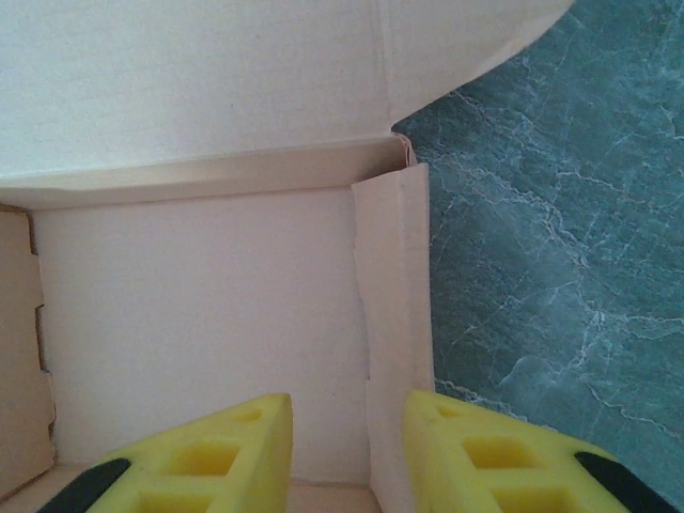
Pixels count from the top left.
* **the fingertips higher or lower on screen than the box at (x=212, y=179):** lower
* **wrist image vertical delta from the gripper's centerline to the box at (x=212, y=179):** up: 3.8 cm
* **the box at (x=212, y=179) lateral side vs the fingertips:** left
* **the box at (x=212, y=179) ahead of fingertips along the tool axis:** 5.3 cm
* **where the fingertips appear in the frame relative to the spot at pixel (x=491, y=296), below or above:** below
